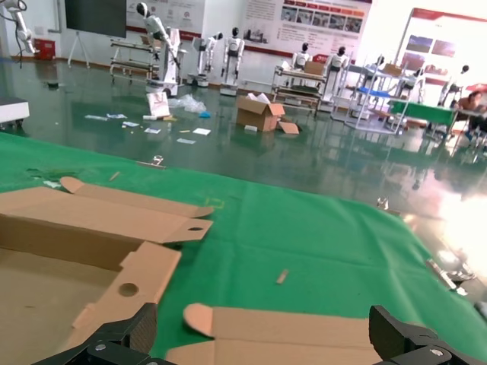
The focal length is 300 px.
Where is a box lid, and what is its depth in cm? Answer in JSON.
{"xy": [78, 188], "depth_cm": 58.3}
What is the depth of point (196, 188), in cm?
68.0
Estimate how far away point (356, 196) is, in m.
2.798
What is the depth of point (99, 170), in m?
0.677
